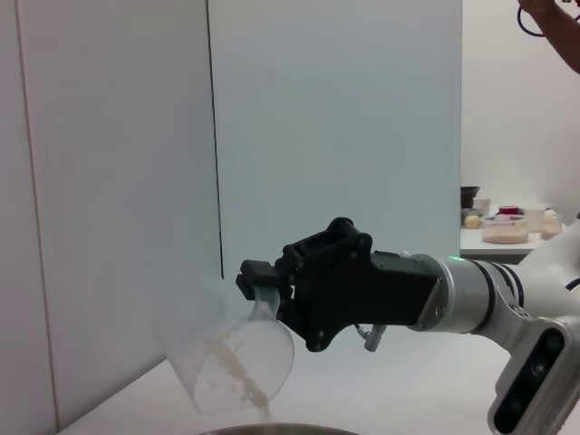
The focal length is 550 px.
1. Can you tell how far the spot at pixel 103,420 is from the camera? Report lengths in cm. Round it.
61 cm
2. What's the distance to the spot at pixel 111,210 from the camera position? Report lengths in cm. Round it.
68 cm
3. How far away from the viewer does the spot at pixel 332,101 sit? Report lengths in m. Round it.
0.87 m
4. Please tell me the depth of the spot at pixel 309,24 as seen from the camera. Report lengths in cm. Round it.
86 cm
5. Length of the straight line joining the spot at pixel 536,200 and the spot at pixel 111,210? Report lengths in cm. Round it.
220 cm
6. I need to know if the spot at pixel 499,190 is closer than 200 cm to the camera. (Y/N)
N
